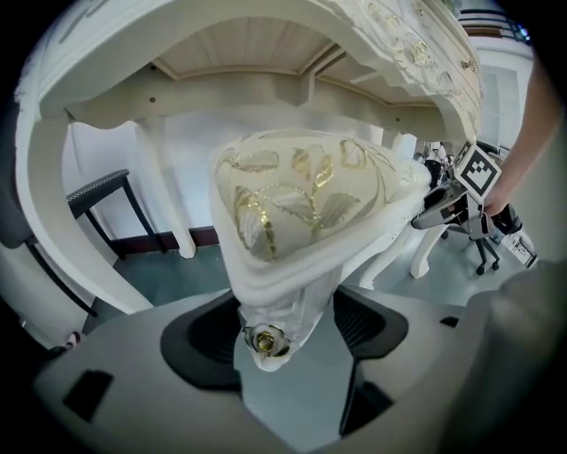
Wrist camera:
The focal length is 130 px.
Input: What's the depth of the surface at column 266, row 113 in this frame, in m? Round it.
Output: Maybe 0.37 metres.
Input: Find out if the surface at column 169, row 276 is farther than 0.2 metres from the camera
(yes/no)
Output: Yes
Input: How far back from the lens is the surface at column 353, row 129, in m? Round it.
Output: Approximately 0.47 metres.
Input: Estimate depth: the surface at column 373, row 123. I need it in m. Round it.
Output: Around 0.38 metres.
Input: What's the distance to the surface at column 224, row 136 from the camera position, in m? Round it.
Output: About 0.38 metres.
